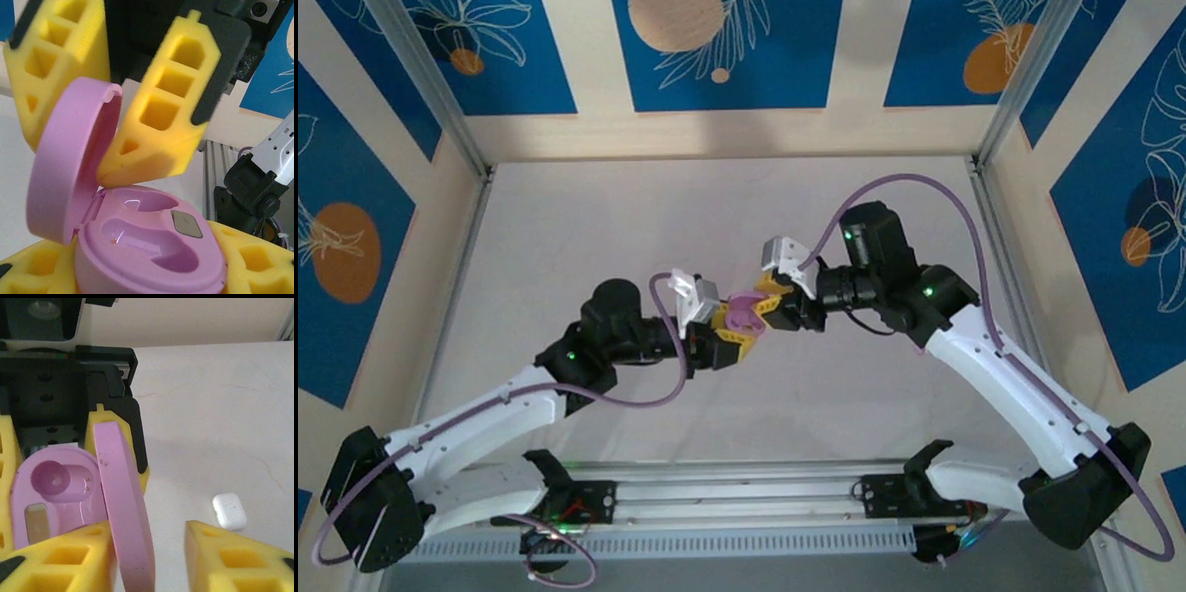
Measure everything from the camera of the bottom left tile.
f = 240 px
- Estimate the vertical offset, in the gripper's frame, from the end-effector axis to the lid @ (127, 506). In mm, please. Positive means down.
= -28
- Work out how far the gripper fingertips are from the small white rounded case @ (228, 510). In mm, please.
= 322
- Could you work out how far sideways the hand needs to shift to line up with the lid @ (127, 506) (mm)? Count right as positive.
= -7
